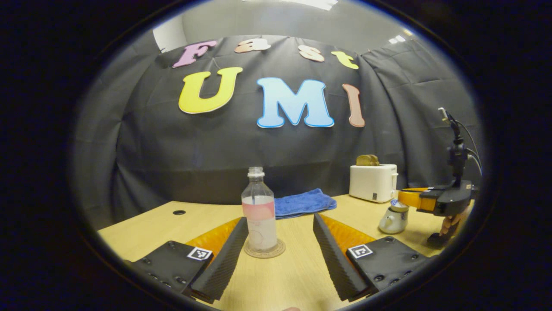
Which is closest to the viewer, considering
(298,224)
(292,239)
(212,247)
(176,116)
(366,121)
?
(212,247)

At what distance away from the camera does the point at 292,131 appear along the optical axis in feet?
2.013

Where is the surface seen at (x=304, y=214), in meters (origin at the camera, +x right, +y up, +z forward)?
(0.101, -0.232, 0.453)

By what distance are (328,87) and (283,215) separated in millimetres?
766

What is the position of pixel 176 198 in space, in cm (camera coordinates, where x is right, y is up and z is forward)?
(-51.5, -23.2, 54.8)

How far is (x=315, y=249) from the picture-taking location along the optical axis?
23.7 cm

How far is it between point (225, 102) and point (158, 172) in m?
0.542

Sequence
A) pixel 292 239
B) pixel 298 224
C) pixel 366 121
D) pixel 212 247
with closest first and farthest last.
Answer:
pixel 212 247, pixel 292 239, pixel 298 224, pixel 366 121

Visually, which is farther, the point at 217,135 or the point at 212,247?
the point at 217,135

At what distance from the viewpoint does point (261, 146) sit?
595 mm

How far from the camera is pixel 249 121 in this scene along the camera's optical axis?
1.940ft

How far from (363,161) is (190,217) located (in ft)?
2.545

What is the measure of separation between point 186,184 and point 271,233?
0.528m

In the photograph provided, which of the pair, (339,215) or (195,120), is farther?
(195,120)

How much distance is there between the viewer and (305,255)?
0.721 ft

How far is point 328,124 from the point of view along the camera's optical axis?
24.95 inches

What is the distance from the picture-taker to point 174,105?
0.543m

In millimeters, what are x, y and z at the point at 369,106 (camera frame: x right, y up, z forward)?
(610, 381, 688)

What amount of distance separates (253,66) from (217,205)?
2.785 ft

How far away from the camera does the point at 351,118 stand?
2.170 ft

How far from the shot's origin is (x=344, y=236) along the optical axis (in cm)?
9.1

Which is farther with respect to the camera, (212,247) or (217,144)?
(217,144)

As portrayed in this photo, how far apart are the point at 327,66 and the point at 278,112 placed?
1.807ft
